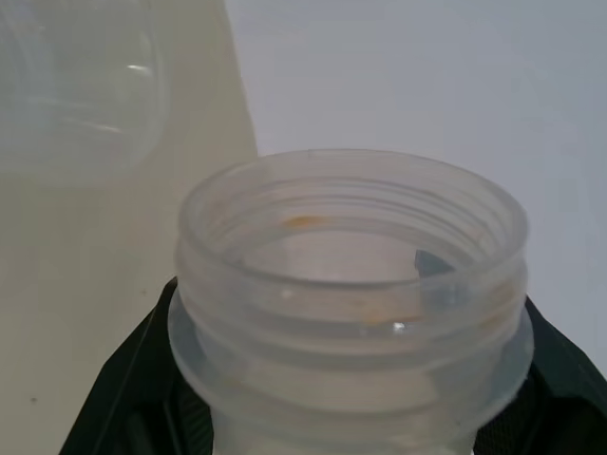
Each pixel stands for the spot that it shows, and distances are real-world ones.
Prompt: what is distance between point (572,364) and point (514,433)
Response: Around 1.4 cm

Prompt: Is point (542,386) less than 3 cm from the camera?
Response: No

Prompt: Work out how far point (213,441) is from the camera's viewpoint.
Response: Around 7.3 cm

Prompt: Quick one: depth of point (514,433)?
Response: Around 6.5 cm

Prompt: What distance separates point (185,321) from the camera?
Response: Around 6.9 cm

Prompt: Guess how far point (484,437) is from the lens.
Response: Around 7.1 cm

